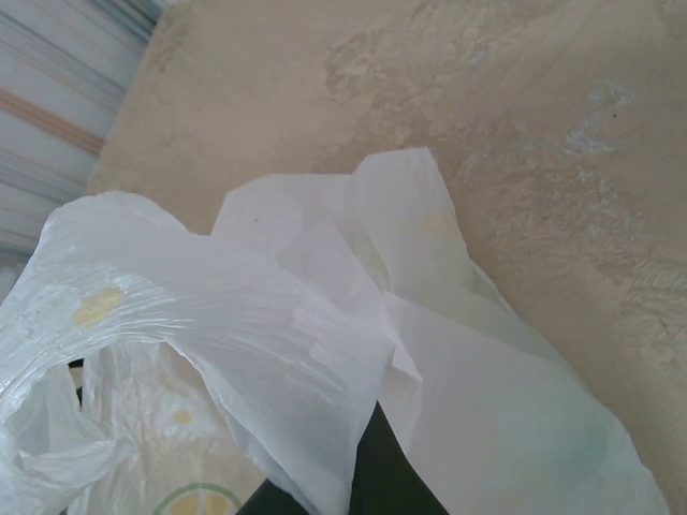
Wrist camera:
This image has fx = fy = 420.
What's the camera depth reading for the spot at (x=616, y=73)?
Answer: 29.3 centimetres
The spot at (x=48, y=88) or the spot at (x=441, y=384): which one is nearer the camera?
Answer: The spot at (x=441, y=384)
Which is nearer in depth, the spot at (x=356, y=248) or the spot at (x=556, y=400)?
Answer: The spot at (x=556, y=400)
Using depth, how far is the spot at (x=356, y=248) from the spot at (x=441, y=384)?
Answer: 12.0 centimetres
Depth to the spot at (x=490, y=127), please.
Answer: 33.4 centimetres
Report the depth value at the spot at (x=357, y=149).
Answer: 40.2 centimetres
